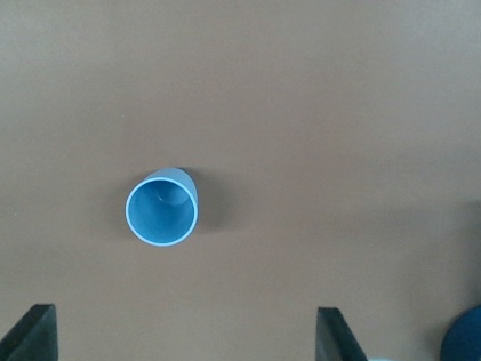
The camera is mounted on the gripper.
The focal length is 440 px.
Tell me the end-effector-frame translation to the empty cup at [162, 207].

2.4 in to the left; 2.1 in down; 16.3 in forward

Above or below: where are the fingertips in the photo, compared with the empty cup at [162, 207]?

Below

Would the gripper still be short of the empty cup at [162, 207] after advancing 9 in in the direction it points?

Yes

